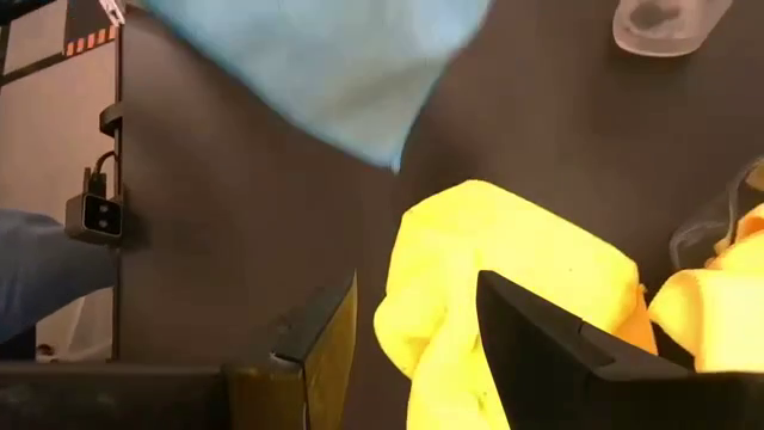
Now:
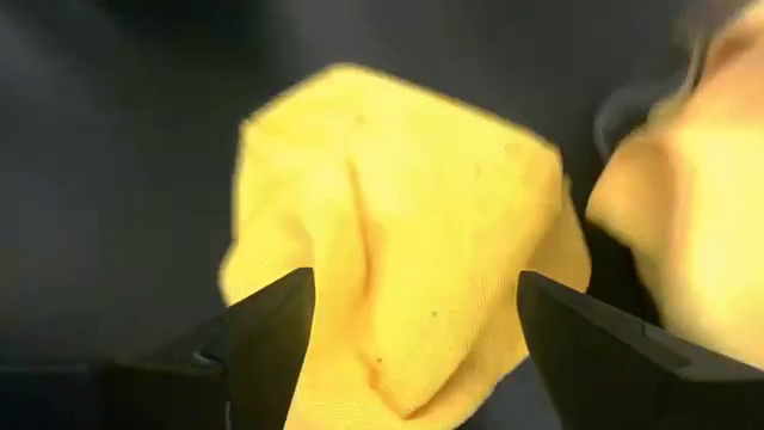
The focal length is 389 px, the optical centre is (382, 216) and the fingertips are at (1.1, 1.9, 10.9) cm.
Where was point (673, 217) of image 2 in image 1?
[702, 333]
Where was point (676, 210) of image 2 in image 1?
[704, 329]
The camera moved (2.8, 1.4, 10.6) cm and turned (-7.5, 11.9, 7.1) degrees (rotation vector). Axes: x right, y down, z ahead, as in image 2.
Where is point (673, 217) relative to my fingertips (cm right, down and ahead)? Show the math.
In image 1: (702, 333)
Lens distortion: small
With the camera's turn undone = (702, 333) rotated by (7.5, -11.9, -7.1) degrees = (587, 238)
Shift in x = 587 - 673 = -86 px
Pixels from centre = 587 - 382 = 205 px
Depth = (focal length * move right - pixels from centre * move ahead) / shift = (389 * 2.8 - 205 * 10.6) / (-86) = (1089.2 - 2173) / (-86) = -1083.8 / (-86) = 12.6 cm
Right of the camera ≈ 9.6 cm
Down from the camera ≈ 0.1 cm
From the fingertips = (right, down, depth) - fingertips = (9.6, 0.1, 12.6) - (1.1, 1.9, 10.9) = (8.5, -1.8, 1.7) cm
Is that point where the fingertips would close? no
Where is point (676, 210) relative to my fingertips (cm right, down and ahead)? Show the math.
In image 1: (704, 329)
Lens distortion: small
With the camera's turn undone = (704, 329) rotated by (7.5, -11.9, -7.1) degrees = (588, 235)
Shift in x = 588 - 676 = -88 px
Pixels from centre = 588 - 382 = 206 px
Depth = (focal length * move right - pixels from centre * move ahead) / shift = (389 * 2.8 - 206 * 10.6) / (-88) = (1089.2 - 2183.6) / (-88) = -1094.4 / (-88) = 12.4 cm
Right of the camera = (x - centre x) * depth / focal length = (676 - 382) * 12.4 / 389 = 9.4 cm
Down from the camera = (y - centre y) * depth / focal length = (210 - 216) * 12.4 / 389 = -0.2 cm
From the fingertips = (right, down, depth) - fingertips = (9.4, -0.2, 12.4) - (1.1, 1.9, 10.9) = (8.3, -2.1, 1.5) cm
Is that point where the fingertips would close? no
